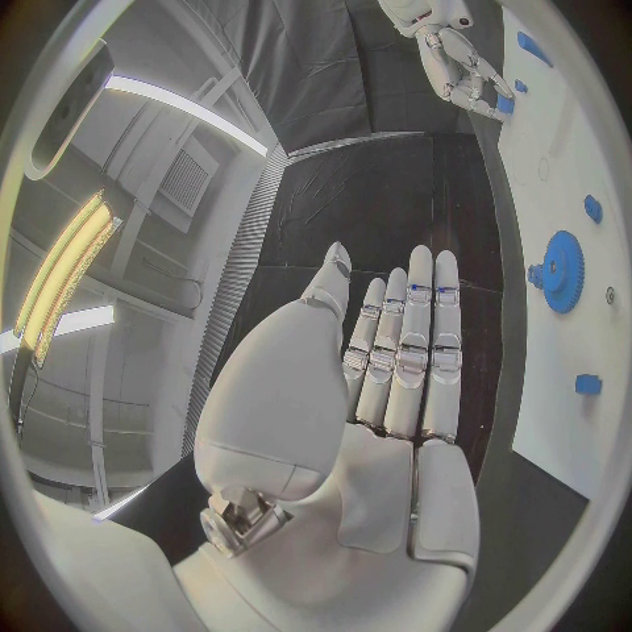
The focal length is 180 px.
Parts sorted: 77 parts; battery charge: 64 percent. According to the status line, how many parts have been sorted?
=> The status line states that 77 parts have been sorted.
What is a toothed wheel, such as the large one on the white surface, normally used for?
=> Transmitting rotational motion
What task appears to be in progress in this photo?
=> A robot appears to be handling blue parts on a white work surface.
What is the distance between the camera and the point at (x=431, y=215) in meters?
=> 0.69 m
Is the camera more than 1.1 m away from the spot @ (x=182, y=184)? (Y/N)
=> Y
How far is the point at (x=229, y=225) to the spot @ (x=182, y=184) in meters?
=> 0.88 m
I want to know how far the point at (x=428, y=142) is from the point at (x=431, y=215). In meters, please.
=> 0.50 m
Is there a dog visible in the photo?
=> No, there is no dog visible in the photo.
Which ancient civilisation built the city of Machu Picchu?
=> The Inca civilisation
